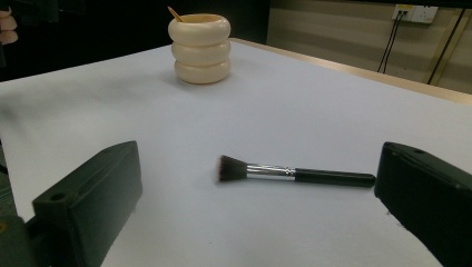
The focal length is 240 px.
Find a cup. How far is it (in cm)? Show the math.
Location: (200, 35)
Edges: (171, 48), (229, 48)
Size in pixels = 229 - 171 = 58 px
Physical size ~ 9.6 cm
Distance from the camera = focal length * physical size / size in pixels = 240 * 9.6 / 58 = 39.7 cm
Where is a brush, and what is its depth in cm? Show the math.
Location: (236, 169)
Edges: (219, 168), (371, 174)
Size in pixels = sqrt((371 - 219)**2 + (174 - 168)**2) = 152 px
Physical size ~ 14.4 cm
Distance from the camera = focal length * physical size / size in pixels = 240 * 14.4 / 152 = 22.7 cm
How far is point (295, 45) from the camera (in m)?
1.643
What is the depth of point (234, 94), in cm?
38.9
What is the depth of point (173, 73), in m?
0.461
